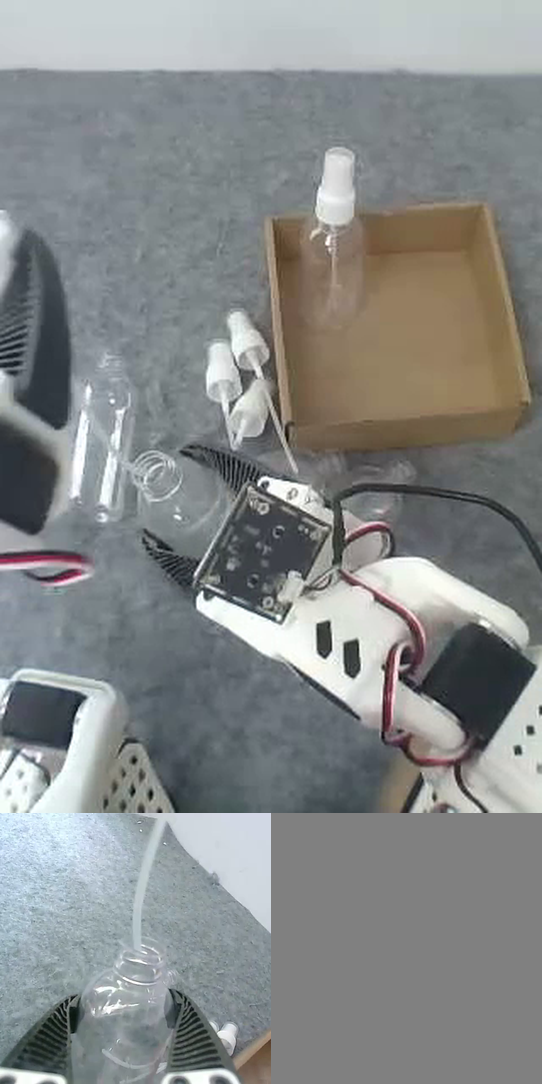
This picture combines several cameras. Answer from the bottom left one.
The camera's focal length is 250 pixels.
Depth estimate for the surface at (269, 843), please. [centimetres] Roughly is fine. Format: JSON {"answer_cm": 42}
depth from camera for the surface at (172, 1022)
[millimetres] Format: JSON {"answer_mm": 113}
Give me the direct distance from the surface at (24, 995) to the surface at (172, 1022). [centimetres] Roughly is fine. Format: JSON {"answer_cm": 19}
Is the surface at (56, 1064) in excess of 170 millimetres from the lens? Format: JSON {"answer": false}
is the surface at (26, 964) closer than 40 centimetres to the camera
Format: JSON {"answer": true}
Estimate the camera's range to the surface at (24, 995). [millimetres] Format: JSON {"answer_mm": 251}
